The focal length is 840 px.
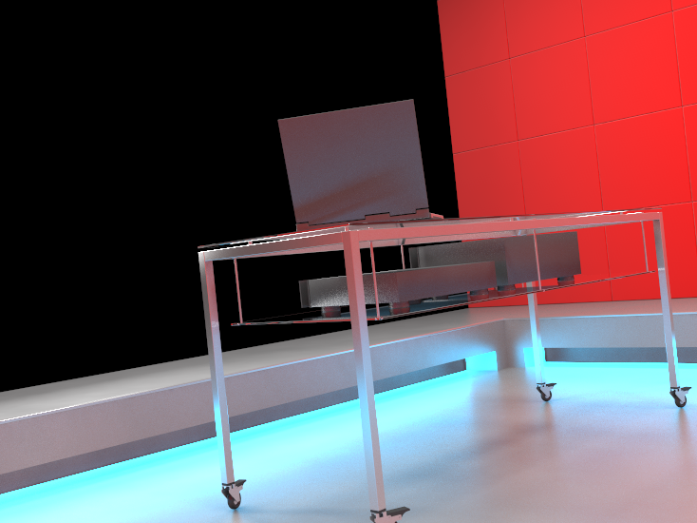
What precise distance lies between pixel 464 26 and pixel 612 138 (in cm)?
125

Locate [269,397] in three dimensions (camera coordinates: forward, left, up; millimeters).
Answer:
(3179, 300, -515)

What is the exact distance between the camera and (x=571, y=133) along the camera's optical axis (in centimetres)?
487

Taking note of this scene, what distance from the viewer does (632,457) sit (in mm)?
2313

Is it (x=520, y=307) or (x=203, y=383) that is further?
(x=520, y=307)

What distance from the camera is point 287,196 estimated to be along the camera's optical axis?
4401 mm

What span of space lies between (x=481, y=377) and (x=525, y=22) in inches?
88.4

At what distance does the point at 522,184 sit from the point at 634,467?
10.2ft

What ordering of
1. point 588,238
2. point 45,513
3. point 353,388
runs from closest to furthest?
point 45,513 → point 353,388 → point 588,238

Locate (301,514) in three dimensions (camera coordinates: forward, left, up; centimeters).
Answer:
(208, 12, -63)

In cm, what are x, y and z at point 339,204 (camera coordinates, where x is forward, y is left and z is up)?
(209, 2, 14)

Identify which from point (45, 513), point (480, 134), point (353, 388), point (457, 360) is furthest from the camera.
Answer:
point (480, 134)

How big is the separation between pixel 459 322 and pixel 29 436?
2.41 metres

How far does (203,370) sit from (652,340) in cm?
199

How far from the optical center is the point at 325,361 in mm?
3403

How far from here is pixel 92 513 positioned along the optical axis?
89.8 inches

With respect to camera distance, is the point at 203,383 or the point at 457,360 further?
the point at 457,360

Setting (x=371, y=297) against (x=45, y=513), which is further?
(x=45, y=513)

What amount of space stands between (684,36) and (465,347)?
6.53 ft

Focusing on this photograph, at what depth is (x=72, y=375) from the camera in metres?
3.47

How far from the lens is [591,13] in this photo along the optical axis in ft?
15.6

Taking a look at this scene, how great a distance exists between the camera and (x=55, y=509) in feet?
7.78

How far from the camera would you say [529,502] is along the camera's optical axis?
6.56ft
